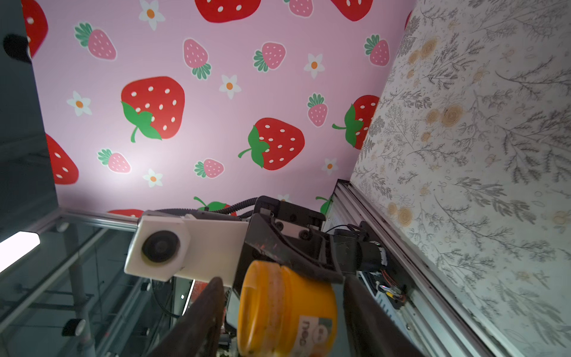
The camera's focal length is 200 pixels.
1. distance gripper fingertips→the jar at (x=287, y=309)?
0.019 metres
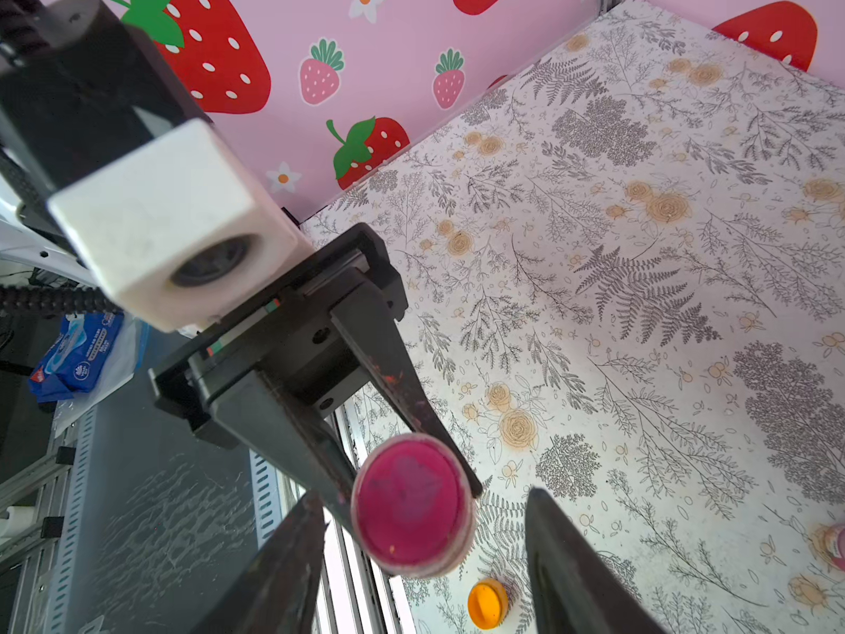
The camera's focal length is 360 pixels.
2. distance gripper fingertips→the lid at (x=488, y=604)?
0.303 metres
